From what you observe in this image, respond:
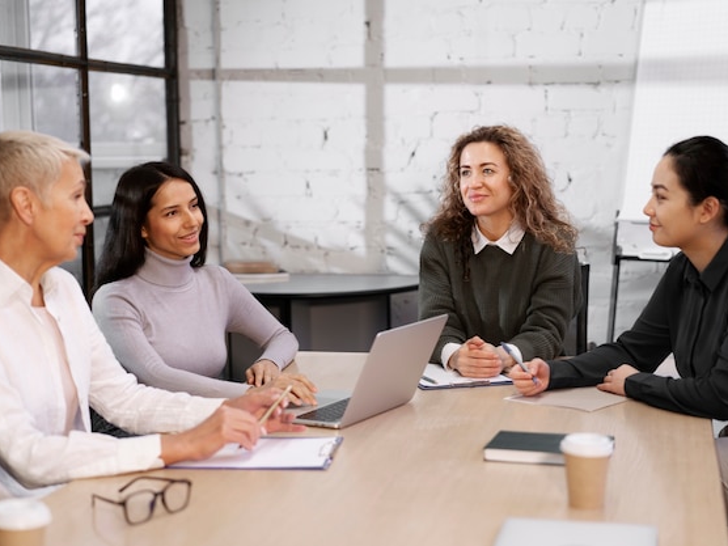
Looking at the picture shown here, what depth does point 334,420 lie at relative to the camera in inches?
81.1

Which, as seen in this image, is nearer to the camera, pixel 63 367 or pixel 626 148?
pixel 63 367

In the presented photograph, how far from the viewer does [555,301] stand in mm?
2910

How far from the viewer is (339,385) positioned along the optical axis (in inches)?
95.4

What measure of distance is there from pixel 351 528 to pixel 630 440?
677 mm

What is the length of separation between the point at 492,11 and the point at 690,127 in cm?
94

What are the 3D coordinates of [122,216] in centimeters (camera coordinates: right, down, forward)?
(-59, -14, 259)

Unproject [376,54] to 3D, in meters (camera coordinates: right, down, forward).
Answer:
(0.05, -0.92, 4.49)

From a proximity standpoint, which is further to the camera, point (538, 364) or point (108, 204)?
point (108, 204)

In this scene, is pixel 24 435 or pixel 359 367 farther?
pixel 359 367

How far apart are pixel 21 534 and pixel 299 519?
428 mm

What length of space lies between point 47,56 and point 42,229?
1.98 metres

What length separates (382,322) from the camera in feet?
13.5

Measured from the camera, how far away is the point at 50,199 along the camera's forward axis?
1.89 meters

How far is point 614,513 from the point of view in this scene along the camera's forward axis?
5.10ft

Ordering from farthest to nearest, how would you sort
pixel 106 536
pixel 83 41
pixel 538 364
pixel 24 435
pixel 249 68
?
pixel 249 68
pixel 83 41
pixel 538 364
pixel 24 435
pixel 106 536

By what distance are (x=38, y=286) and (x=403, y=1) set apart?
9.19 feet

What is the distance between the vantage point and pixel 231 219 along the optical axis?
473 centimetres

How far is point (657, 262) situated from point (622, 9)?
1.02m

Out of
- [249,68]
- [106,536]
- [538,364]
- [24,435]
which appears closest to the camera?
[106,536]

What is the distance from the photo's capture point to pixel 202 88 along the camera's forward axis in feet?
15.4

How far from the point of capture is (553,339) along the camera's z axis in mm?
2834

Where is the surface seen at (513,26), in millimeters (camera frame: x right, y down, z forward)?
(612, -1006, 4356)
